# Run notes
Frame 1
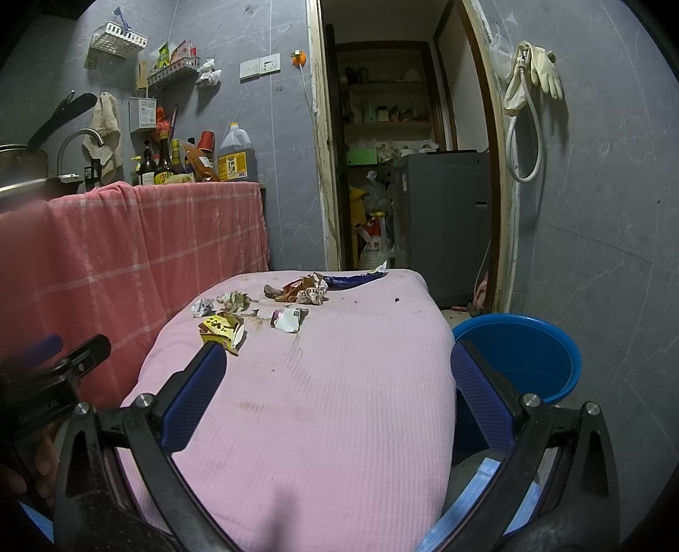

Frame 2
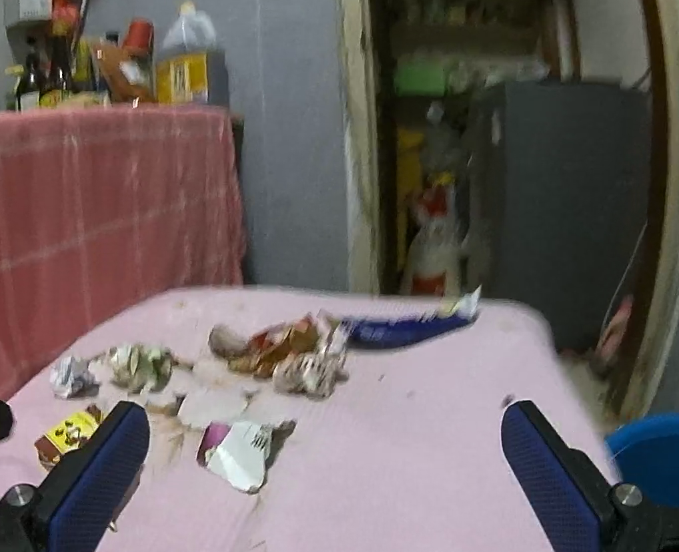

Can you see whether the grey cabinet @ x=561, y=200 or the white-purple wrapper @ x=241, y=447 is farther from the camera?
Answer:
The grey cabinet.
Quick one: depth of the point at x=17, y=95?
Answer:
About 23.5 inches.
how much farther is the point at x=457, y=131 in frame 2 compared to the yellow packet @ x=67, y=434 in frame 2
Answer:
About 54.8 inches.
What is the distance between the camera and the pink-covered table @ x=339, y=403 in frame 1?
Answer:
About 8.4 inches.
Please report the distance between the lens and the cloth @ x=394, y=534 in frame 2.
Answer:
About 6.3 inches.
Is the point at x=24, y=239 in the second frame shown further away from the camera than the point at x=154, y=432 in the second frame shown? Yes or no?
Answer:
Yes.
